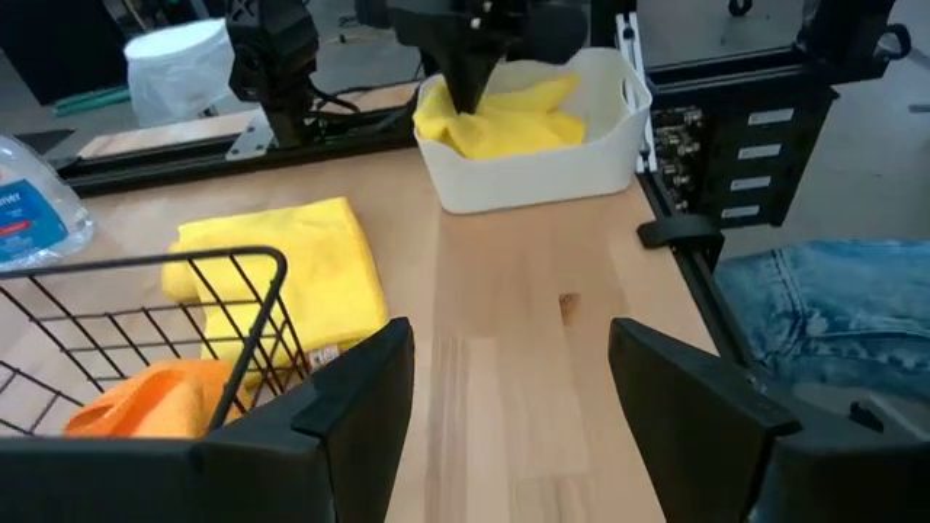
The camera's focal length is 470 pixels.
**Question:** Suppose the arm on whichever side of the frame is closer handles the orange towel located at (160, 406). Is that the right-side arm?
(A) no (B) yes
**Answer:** (A)

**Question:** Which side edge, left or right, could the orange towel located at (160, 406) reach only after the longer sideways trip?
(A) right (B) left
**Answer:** (A)

